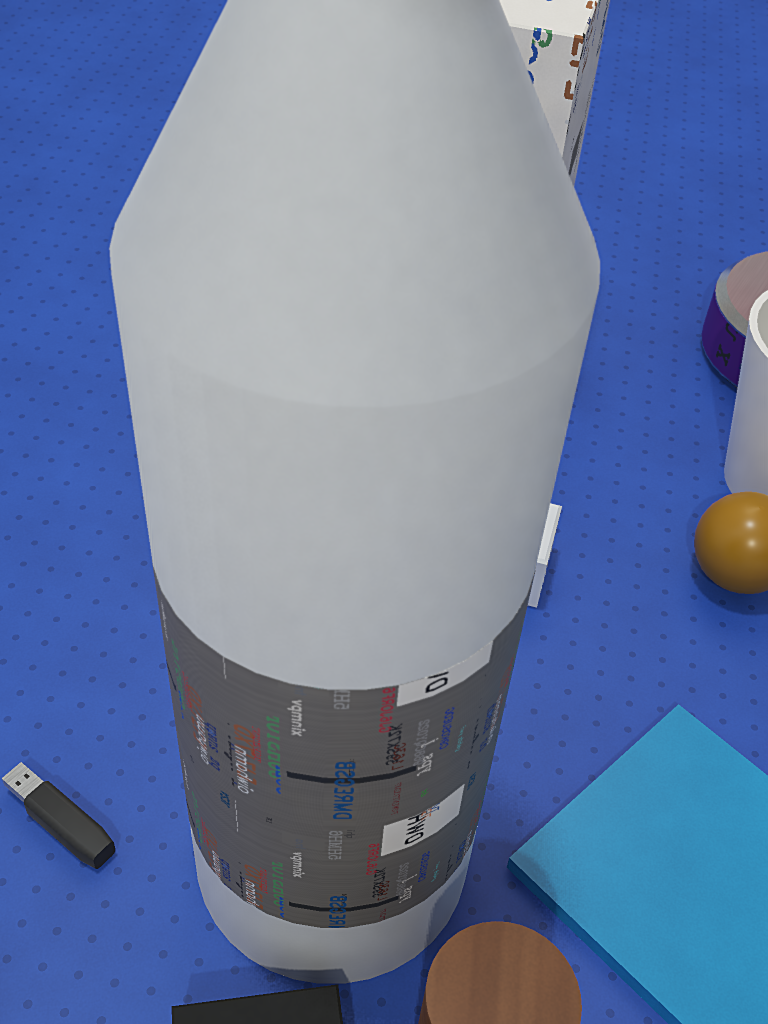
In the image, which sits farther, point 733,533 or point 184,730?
point 733,533

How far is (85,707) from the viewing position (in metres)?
0.414

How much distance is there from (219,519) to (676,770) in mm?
246

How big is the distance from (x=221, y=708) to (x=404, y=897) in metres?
0.096

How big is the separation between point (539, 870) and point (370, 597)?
0.628 feet

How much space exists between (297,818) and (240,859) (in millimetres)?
38

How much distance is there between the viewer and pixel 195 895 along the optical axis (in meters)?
0.369

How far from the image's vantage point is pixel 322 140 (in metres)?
0.170

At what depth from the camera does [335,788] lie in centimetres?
26.8

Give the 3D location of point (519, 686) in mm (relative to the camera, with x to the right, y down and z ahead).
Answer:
(50, 64, 430)

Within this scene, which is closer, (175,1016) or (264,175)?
(264,175)

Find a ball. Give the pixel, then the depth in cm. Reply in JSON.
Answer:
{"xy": [735, 542], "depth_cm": 44.0}

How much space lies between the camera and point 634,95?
2.431 feet

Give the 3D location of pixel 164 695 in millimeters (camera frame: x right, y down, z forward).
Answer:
(-78, 65, 419)

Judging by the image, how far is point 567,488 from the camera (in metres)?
0.500

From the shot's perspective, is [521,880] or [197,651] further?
[521,880]

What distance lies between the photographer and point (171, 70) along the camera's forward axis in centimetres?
73.2

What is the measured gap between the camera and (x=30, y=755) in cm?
40.0
